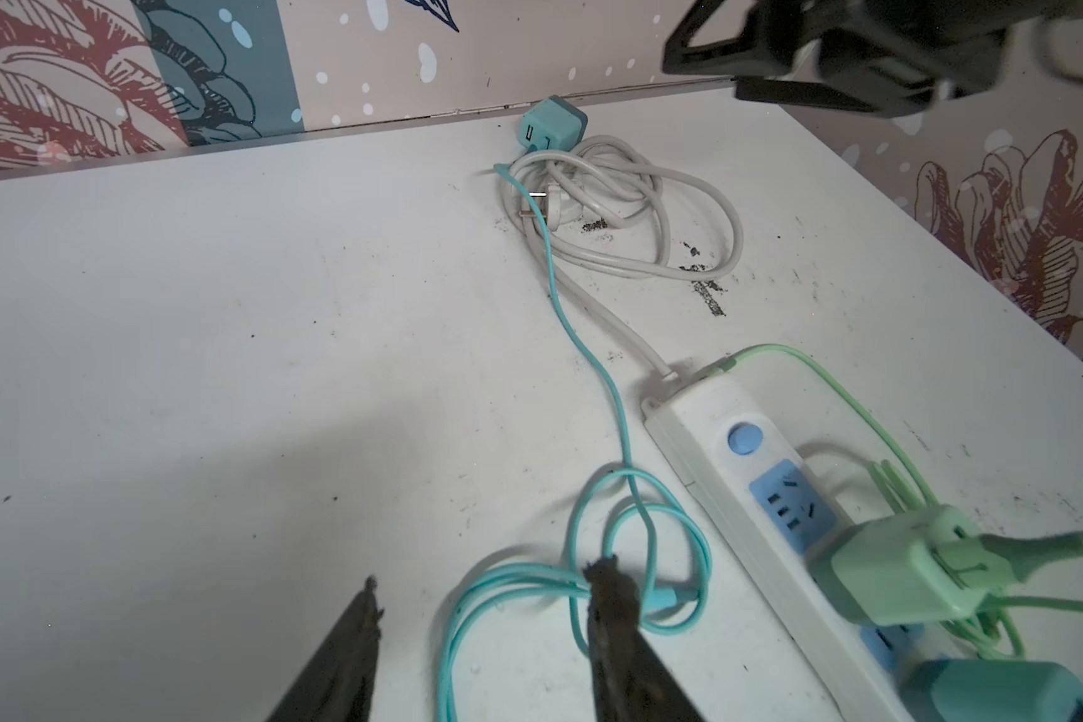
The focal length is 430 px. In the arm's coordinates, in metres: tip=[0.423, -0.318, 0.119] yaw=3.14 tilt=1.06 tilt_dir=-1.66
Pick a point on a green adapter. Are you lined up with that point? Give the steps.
Green adapter: pixel (898, 570)
Spot straight below the gripper: (436, 639)
Gap right in the image ~ 0.167 m
Gap up in the image ~ 0.017 m
Image right, in the arm's axes = (cos(yaw), sin(yaw)) = (cos(3.14), sin(3.14)) = (-1.000, 0.002)
Image up, in the arm's axes = (-sin(yaw), cos(yaw)) = (-0.002, -1.000)
Move = gap right * image right + gap up * image up = 0.167 * (-1.000, 0.002) + 0.017 * (-0.002, -1.000) = (-0.167, -0.017) m
New position = tip + move = (0.423, -0.318) + (-0.167, -0.017) = (0.256, -0.335) m
Distance to move = sqrt((-0.167)**2 + (-0.017)**2) = 0.168 m
Lined up (within 0.02 m)? 0.168 >= 0.02, so no
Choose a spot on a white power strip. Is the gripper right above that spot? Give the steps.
White power strip: pixel (701, 415)
Spot straight below the gripper: (436, 639)
Gap right in the image ~ 0.134 m
Gap up in the image ~ 0.094 m
Image right, in the arm's axes = (cos(yaw), sin(yaw)) = (cos(3.14), sin(3.14)) = (-1.000, 0.002)
Image up, in the arm's axes = (-sin(yaw), cos(yaw)) = (-0.002, -1.000)
Move = gap right * image right + gap up * image up = 0.134 * (-1.000, 0.002) + 0.094 * (-0.002, -1.000) = (-0.134, -0.094) m
New position = tip + move = (0.423, -0.318) + (-0.134, -0.094) = (0.289, -0.412) m
Distance to move = sqrt((-0.134)**2 + (-0.094)**2) = 0.164 m
Lined up (within 0.02 m)? 0.164 >= 0.02, so no
